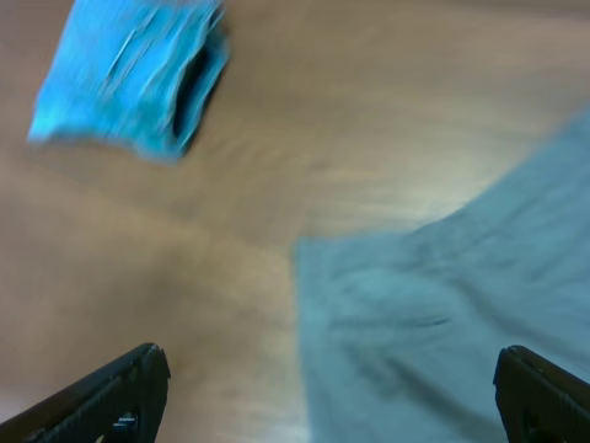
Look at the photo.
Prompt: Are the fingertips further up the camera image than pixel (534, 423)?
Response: yes

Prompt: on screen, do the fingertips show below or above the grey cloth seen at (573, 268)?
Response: below

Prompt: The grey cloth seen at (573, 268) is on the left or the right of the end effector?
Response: right

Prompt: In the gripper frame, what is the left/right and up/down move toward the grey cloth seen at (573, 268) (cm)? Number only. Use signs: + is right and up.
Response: (24.7, -14.3)

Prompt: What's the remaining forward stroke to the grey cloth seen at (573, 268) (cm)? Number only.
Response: 27.8

